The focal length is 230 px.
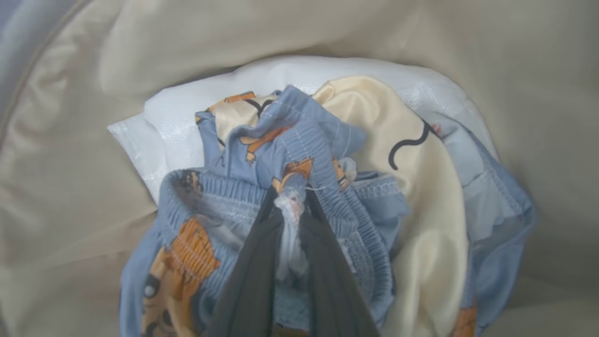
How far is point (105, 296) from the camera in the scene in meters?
0.16

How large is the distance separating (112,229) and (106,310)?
58 millimetres

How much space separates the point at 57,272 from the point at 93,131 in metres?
0.10

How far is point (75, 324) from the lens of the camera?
0.14 metres

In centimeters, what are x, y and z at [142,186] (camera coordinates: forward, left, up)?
(21.0, 14.3, -2.2)

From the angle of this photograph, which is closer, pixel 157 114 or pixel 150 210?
pixel 157 114

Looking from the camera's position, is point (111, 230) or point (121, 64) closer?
point (121, 64)

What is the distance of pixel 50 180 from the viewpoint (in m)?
0.15

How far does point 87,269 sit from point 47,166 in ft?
0.25

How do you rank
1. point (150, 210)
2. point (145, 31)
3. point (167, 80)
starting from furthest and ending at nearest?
point (150, 210)
point (167, 80)
point (145, 31)

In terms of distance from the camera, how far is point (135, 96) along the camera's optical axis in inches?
6.09

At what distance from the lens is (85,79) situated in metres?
0.13

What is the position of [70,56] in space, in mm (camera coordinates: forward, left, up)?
(119, 124, 58)

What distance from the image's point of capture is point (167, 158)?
186 millimetres

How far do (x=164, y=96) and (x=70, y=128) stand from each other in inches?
2.51

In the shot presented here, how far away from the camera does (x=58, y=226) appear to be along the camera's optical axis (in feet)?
0.50

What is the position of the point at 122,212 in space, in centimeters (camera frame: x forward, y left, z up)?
(19.2, 14.8, -4.2)

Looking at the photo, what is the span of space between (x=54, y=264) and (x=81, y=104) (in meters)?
0.11

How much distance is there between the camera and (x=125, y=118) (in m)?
0.17

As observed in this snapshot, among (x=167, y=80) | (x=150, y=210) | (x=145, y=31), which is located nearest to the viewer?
(x=145, y=31)

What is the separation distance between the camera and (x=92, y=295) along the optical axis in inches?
5.97

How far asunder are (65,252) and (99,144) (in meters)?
0.08

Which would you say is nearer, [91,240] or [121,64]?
[121,64]
